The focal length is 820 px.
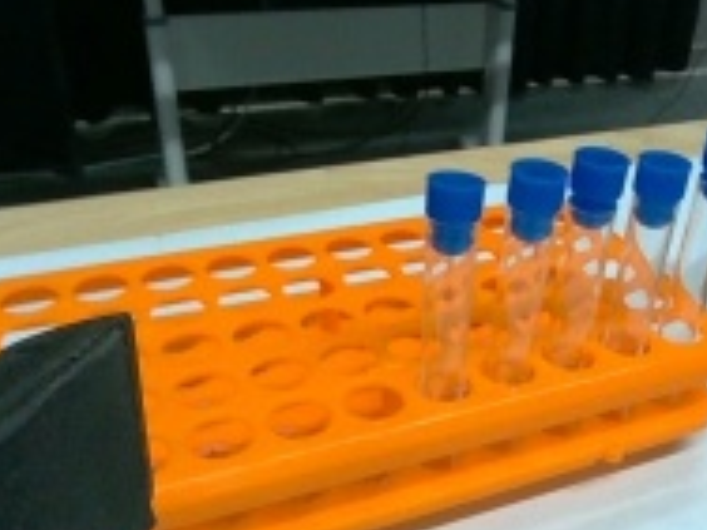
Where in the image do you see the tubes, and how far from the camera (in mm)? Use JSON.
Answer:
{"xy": [584, 249], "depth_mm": 237}

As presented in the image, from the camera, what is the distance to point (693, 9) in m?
2.625

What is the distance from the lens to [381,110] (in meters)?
2.376

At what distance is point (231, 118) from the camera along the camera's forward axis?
2232 millimetres

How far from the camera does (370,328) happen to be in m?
0.276

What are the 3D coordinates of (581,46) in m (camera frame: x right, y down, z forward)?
(0.722, -0.688, 2.551)

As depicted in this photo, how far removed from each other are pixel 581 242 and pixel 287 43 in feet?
5.398

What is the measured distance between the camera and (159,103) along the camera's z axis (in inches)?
68.33

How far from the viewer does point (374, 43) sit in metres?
1.864

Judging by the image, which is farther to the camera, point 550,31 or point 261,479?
point 550,31

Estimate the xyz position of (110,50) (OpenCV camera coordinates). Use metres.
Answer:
(-0.596, -0.533, 2.186)

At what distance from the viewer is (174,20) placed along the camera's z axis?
1713mm

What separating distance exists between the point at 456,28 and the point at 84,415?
1.938 m

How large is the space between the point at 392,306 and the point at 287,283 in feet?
0.128

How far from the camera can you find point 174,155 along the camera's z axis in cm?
178.9

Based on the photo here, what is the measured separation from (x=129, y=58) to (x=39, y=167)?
419 mm

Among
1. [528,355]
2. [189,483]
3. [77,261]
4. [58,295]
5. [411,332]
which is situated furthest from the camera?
[77,261]

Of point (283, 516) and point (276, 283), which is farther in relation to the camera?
point (276, 283)
